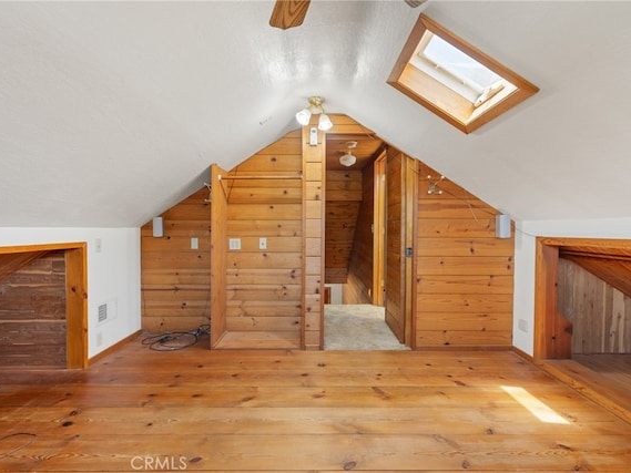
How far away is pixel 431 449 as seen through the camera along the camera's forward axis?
55.9 inches

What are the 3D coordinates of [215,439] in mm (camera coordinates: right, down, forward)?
(-543, 1099, 1462)

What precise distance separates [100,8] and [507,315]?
11.1ft

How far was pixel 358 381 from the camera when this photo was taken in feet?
6.62

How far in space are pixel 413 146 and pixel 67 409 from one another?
10.2 feet

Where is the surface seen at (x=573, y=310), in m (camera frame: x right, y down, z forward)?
(2.36, 0.68, 2.51)

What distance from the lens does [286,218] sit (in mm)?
2909

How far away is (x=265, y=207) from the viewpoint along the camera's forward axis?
2892 mm

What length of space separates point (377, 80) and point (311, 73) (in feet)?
1.50

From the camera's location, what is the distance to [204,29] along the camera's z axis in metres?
1.18

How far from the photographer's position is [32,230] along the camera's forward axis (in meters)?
1.82

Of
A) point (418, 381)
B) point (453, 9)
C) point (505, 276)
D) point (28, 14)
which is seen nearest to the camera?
point (28, 14)

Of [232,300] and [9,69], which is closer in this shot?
[9,69]

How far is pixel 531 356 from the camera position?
2352mm

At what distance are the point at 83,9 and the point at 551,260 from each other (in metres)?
3.21

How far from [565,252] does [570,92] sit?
1.71 meters

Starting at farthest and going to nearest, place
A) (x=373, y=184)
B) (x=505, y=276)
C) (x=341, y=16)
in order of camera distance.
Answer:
(x=373, y=184) > (x=505, y=276) > (x=341, y=16)

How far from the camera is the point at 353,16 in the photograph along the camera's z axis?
1.35 m

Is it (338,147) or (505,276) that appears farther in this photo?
(338,147)

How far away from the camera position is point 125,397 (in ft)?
5.90

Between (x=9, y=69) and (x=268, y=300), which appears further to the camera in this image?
(x=268, y=300)

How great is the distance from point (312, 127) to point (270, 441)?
241cm

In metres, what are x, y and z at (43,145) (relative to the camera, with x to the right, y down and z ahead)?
(-1.27, -0.42, 1.25)
